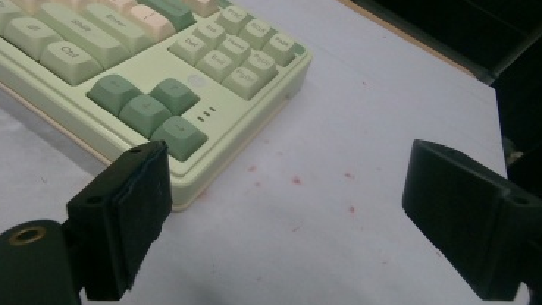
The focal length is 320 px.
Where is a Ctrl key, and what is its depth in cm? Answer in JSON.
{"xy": [65, 57], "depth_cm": 14.9}
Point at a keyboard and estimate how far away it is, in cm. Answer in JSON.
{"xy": [135, 57], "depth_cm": 17.3}
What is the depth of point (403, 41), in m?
0.40
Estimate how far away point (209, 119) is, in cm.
16.2
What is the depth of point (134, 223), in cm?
7.2
